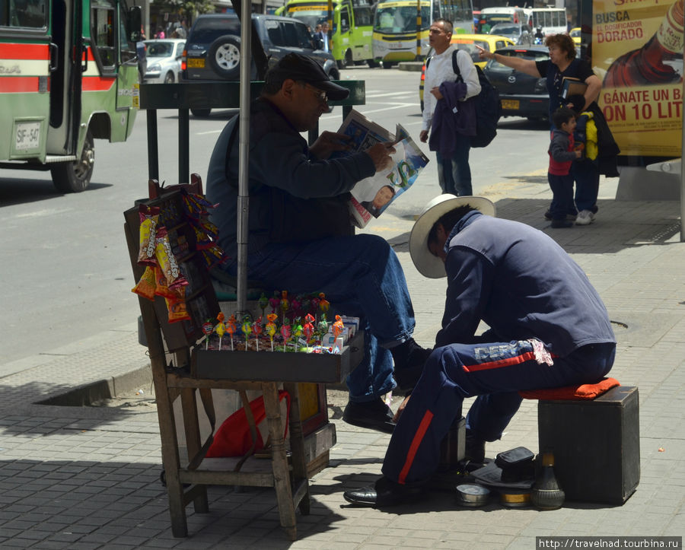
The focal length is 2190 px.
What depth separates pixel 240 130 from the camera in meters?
8.15

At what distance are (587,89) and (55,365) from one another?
898cm

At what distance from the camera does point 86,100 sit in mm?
27494

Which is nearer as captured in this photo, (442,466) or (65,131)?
(442,466)

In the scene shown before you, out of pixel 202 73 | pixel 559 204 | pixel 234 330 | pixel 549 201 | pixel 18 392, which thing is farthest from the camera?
pixel 202 73

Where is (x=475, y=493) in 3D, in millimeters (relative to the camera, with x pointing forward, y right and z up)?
(8324, 506, -832)

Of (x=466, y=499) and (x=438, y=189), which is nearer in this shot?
(x=466, y=499)

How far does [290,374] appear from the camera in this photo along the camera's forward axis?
7.51m

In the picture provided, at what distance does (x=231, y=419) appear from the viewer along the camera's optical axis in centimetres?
848

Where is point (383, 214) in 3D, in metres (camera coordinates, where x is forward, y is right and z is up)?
(24.81, 0.47, 0.69)

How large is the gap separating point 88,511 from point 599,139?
12735 millimetres

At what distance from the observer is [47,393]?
11.7m

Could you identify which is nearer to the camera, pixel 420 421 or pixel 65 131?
pixel 420 421

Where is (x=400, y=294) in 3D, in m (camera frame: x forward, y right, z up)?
(8.79, 0.23, -0.08)

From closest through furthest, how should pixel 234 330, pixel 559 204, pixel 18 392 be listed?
pixel 234 330 < pixel 18 392 < pixel 559 204

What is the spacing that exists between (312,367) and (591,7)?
16.3m

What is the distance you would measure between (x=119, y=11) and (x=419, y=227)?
20.3 meters

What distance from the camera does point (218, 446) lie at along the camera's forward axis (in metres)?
8.42

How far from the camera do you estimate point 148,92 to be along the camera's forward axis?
981 cm

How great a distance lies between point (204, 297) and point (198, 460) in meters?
0.62

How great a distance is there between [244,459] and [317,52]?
4657 cm

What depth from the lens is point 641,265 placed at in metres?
18.0

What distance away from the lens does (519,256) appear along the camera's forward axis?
844cm
